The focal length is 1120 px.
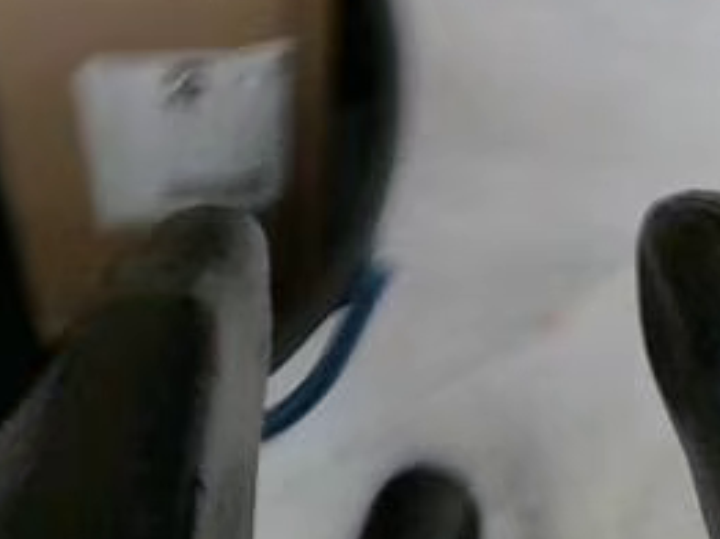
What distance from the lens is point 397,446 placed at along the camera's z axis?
0.687m

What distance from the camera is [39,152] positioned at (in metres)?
0.521

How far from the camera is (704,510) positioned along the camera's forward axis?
92mm

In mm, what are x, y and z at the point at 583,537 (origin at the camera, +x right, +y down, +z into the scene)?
(130, 156, 678)

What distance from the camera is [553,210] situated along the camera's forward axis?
0.681 meters

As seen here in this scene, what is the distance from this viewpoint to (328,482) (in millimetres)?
692

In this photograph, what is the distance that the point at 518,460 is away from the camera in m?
0.681

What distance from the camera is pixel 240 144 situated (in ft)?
1.694

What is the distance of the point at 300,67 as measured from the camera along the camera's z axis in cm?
49.3

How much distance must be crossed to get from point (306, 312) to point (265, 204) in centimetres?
8.7

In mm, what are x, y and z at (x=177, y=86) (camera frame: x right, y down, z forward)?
(-83, -82, 494)

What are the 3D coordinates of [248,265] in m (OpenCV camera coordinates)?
(-0.011, -0.001, 0.107)

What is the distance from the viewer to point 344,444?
2.265ft
